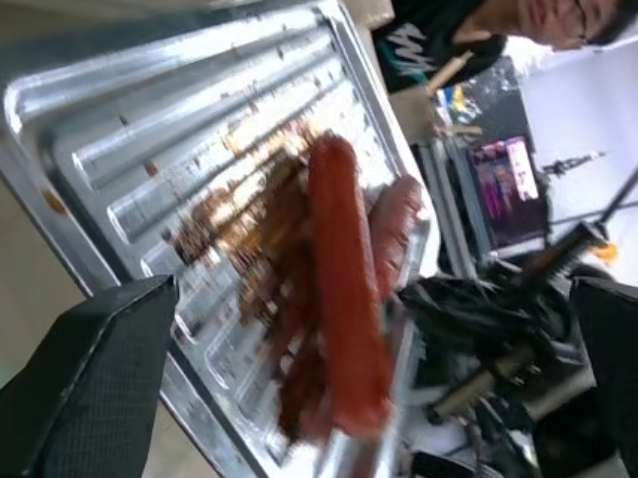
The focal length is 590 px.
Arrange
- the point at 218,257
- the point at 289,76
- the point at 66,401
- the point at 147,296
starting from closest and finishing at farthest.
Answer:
1. the point at 66,401
2. the point at 147,296
3. the point at 218,257
4. the point at 289,76

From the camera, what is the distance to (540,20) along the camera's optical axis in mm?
1067

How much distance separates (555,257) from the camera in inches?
10.61

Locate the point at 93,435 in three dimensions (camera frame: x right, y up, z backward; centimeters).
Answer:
(-2.6, -2.3, -6.8)

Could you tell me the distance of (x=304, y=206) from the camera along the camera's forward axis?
10.48 inches

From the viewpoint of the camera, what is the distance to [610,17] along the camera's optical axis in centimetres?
102.4

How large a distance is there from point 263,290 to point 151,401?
128mm

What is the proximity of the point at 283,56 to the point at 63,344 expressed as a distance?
0.270m

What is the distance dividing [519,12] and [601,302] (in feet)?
3.688

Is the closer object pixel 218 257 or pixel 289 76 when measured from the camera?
pixel 218 257

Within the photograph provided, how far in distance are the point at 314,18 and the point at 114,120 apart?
22.4 cm

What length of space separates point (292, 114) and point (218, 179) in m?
0.096

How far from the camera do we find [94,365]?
69mm

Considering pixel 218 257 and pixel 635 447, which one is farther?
pixel 218 257

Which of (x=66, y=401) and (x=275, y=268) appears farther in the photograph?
(x=275, y=268)

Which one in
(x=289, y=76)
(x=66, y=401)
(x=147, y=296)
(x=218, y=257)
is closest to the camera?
(x=66, y=401)

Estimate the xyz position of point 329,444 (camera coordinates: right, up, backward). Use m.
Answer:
(0.004, -0.080, -0.229)

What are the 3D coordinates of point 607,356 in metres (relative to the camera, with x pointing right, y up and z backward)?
(0.045, -0.018, -0.090)

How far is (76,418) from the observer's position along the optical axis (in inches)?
2.55

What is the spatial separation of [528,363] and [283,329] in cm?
12.0

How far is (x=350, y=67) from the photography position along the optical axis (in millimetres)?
392

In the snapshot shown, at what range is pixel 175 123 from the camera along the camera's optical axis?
0.664 feet

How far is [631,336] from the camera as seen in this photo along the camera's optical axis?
83 mm
